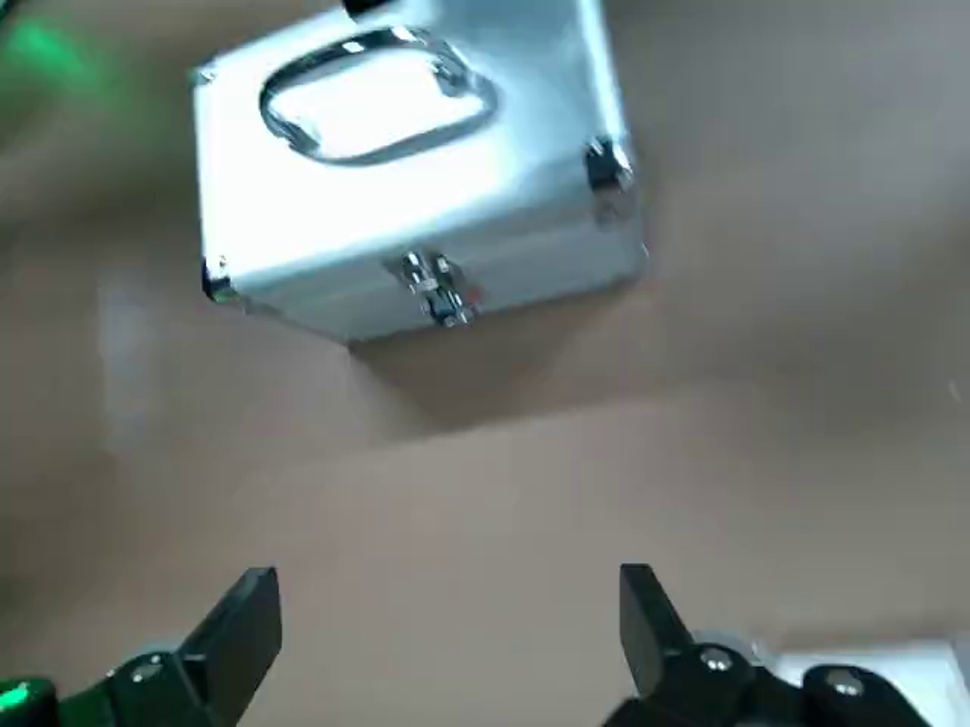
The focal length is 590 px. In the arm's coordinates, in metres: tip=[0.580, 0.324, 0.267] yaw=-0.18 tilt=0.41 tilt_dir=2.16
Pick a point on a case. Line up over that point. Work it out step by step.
Case: at (416, 162)
Spot straight below the gripper: (587, 507)
Gap right in the image ≈ -0.060 m
Gap up in the image ≈ 0.183 m
Image right, in the arm's axes = (cos(yaw), sin(yaw)) = (cos(-0.18), sin(-0.18)) = (0.984, -0.179)
Image up, in the arm's axes = (-sin(yaw), cos(yaw)) = (0.179, 0.984)
Move = gap right × image right + gap up × image up = -0.060 × (0.984, -0.179) + 0.183 × (0.179, 0.984) = (-0.026, 0.191) m
New position = tip + move = (0.580, 0.324) + (-0.026, 0.191) = (0.554, 0.515) m
Length of the move = √((-0.026)² + 0.191²) = 0.193 m
Lined up before moving (within 0.02 m)? 0.193 ≥ 0.02, so no
